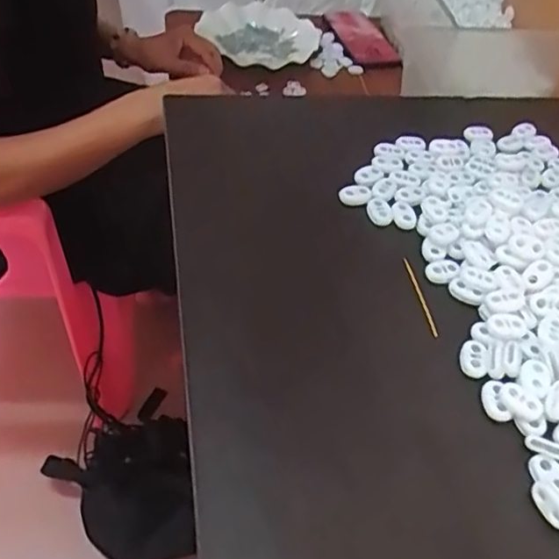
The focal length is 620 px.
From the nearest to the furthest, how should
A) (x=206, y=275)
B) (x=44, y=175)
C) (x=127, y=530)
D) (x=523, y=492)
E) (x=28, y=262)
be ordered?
(x=523, y=492) < (x=206, y=275) < (x=44, y=175) < (x=28, y=262) < (x=127, y=530)

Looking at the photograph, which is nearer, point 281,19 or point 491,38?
point 491,38

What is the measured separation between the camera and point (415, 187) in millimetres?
435

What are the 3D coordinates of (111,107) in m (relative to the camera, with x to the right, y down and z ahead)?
(-0.191, -0.195, 0.699)

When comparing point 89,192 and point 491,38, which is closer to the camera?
point 89,192

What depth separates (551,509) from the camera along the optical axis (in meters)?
0.294

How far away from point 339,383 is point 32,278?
642 mm

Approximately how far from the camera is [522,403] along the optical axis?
32.5 cm

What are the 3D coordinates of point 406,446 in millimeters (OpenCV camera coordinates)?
(64, 84, 318)

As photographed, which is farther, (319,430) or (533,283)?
(533,283)

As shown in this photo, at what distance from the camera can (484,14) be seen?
103.9 centimetres

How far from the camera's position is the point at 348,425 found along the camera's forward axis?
31.9 centimetres

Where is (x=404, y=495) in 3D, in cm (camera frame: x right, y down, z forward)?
(5.8, 10.1, 29.6)

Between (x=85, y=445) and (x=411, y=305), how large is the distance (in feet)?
2.628

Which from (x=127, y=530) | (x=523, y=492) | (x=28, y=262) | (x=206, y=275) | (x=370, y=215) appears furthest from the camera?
(x=127, y=530)

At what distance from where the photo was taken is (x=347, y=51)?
3.200 ft

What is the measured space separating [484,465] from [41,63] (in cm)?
81.4

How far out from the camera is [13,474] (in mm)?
1175

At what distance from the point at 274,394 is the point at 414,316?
101 mm

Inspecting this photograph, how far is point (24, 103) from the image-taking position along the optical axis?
0.972 meters

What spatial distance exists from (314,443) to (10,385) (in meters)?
0.974

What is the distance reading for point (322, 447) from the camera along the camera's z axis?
0.305 m

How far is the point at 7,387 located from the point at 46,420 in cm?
9.5
